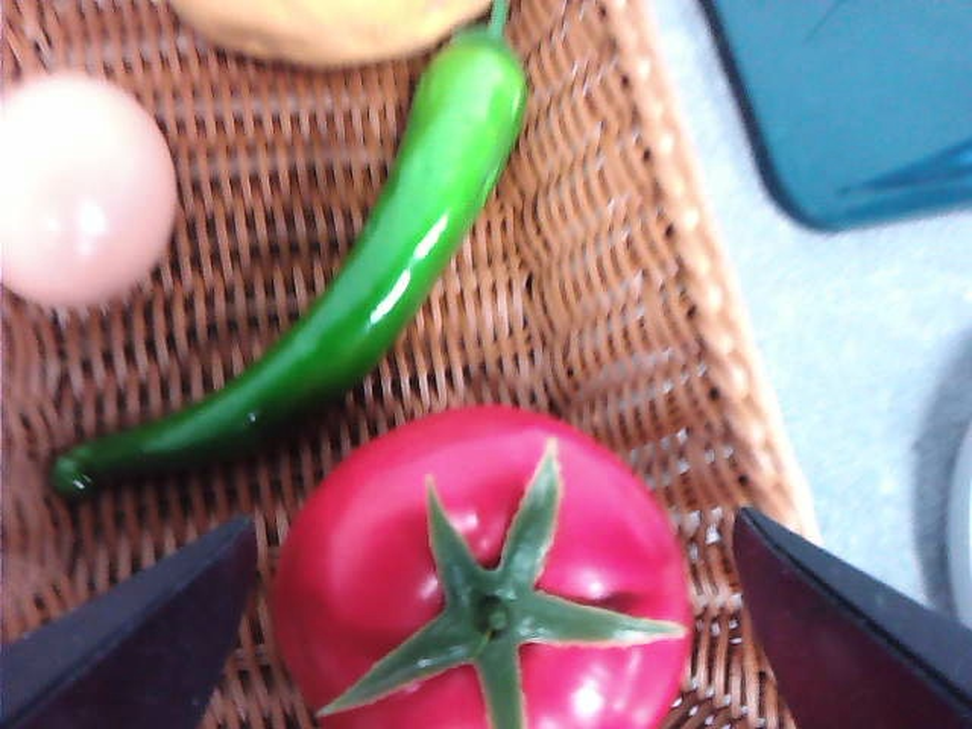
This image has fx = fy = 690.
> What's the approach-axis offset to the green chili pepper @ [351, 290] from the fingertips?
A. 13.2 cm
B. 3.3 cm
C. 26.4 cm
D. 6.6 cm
D
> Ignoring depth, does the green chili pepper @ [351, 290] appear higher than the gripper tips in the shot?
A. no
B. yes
B
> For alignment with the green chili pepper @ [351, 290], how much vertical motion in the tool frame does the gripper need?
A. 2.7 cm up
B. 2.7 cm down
A
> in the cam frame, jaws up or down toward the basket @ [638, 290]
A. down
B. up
B
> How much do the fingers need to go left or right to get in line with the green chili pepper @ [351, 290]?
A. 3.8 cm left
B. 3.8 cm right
A
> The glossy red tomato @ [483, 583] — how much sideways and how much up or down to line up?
0.3 cm left / 0.7 cm down
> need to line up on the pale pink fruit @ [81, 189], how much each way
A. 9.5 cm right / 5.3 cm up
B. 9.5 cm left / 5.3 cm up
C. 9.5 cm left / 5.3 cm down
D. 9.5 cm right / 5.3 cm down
B
